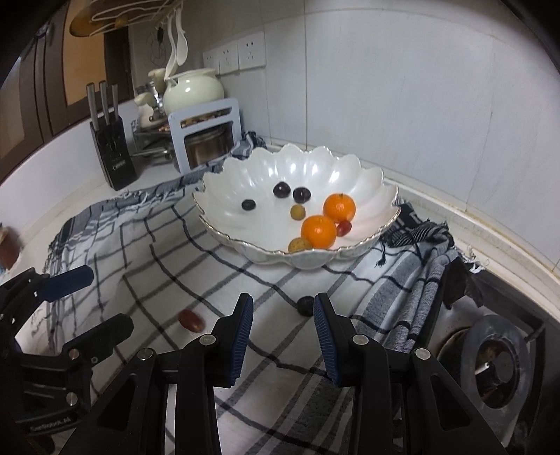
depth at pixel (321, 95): 33 centimetres
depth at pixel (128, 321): 10 centimetres
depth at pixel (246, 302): 11 centimetres
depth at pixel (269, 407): 14 centimetres
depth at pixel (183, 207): 37 centimetres
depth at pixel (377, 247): 27 centimetres
